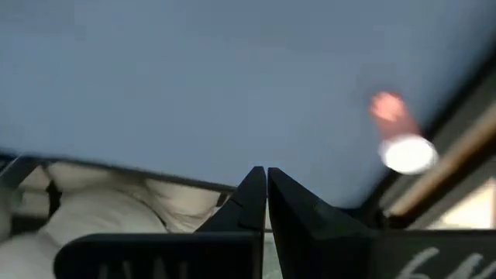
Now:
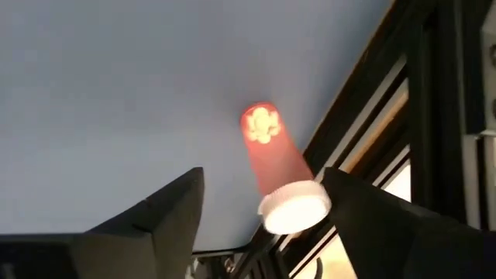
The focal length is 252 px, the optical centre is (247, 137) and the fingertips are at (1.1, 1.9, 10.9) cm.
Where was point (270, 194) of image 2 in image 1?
[389, 139]
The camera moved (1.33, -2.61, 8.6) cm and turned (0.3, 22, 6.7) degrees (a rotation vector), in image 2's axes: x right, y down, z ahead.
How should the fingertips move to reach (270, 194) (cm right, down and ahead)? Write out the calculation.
Same point in image 1: (389, 139)
Lens distortion: small
With the camera's turn undone = (389, 139) rotated by (-0.3, -22, -6.7) degrees = (279, 131)
Parallax in y = 131 − 194 = -63 px
Pixels from centre = 131 − 137 = -6 px
Depth = (focal length × move down − pixels from centre × move ahead) ÷ parallax = (252 × (-2.61) − (-6) × 8.6) ÷ (-63) = (-657.72 − (-51.6)) ÷ (-63) = -606.12 ÷ (-63) = 9.6 cm
Right of the camera = (x − centre x) × depth ÷ focal length = (270 − 247) × 9.6 ÷ 252 = 0.9 cm
Down from the camera = (y − centre y) × depth ÷ focal length = (194 − 137) × 9.6 ÷ 252 = 2.2 cm
Offset = (right, down, depth) − fingertips = (0.9, 2.2, 9.6) − (1.1, 1.9, 10.9) = (-0.2, 0.3, -1.3) cm
Would the fingertips close on that exact spot? yes
